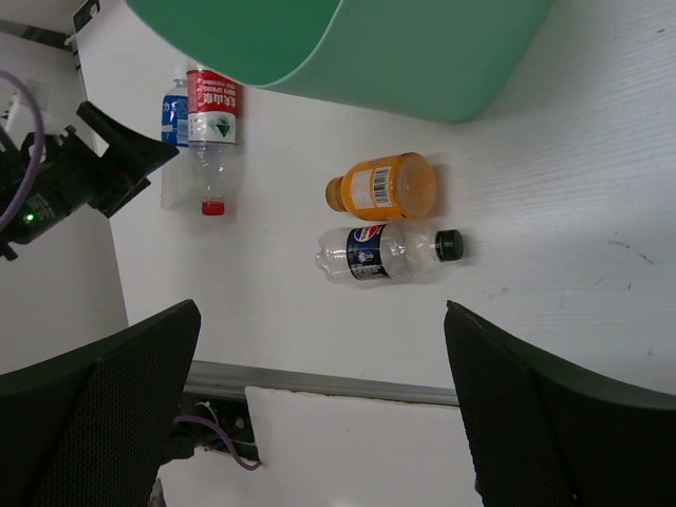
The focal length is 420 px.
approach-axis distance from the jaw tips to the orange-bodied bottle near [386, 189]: 8 in.
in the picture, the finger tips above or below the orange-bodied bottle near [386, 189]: Below.
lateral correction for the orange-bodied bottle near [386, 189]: Right.
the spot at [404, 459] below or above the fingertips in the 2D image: Below.
